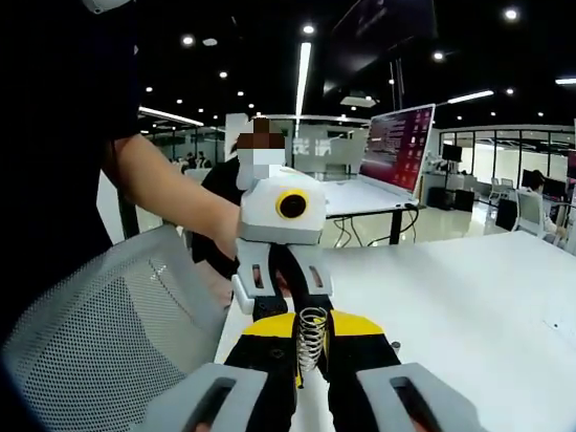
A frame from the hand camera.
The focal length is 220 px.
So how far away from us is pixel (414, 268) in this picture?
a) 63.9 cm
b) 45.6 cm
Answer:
b)
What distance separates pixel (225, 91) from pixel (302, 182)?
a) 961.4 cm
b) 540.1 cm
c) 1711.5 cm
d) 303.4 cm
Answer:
b)
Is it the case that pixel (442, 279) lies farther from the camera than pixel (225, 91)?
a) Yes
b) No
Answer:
b)
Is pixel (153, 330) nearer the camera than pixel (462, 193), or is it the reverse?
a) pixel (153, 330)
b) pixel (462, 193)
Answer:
a)
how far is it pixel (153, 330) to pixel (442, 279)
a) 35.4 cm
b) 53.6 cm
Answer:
b)
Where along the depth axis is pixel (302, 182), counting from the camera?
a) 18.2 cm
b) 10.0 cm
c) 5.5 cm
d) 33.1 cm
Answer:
a)
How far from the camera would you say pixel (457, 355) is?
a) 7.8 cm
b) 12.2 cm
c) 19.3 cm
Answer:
c)
